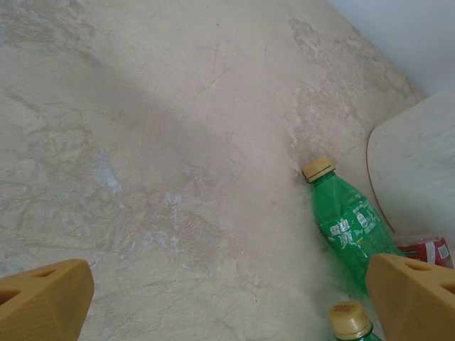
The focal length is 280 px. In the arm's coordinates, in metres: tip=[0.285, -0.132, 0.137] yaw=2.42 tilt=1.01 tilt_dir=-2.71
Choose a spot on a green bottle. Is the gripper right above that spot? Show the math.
Green bottle: at (351, 225)
Where the gripper would land: (129, 281)
Error right in the picture ≈ 0.195 m
Error up in the picture ≈ 0.056 m
Picture right, in the arm's axes = (cos(yaw), sin(yaw)) = (cos(2.42), sin(2.42)) = (-0.751, 0.661)
Picture up, in the arm's axes = (-sin(yaw), cos(yaw)) = (-0.661, -0.751)
Move = error right * picture right + error up * picture up = 0.195 * (-0.751, 0.661) + 0.056 * (-0.661, -0.751) = (-0.183, 0.087) m
New position = tip + move = (0.285, -0.132) + (-0.183, 0.087) = (0.102, -0.045) m
Length of the move = sqrt((-0.183)^2 + 0.087^2) = 0.203 m
Lined up (within 0.02 m)? 0.203 >= 0.02, so no
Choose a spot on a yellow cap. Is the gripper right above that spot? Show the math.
Yellow cap: at (350, 320)
Where the gripper would land: (129, 281)
Error right in the picture ≈ 0.187 m
Error up in the picture ≈ -0.027 m
Picture right, in the arm's axes = (cos(yaw), sin(yaw)) = (cos(2.42), sin(2.42)) = (-0.751, 0.661)
Picture up, in the arm's axes = (-sin(yaw), cos(yaw)) = (-0.661, -0.751)
Move = error right * picture right + error up * picture up = 0.187 * (-0.751, 0.661) + (-0.027) * (-0.661, -0.751) = (-0.123, 0.144) m
New position = tip + move = (0.285, -0.132) + (-0.123, 0.144) = (0.162, 0.012) m
Length of the move = sqrt((-0.123)^2 + 0.144^2) = 0.189 m
Lined up (within 0.02 m)? 0.189 >= 0.02, so no
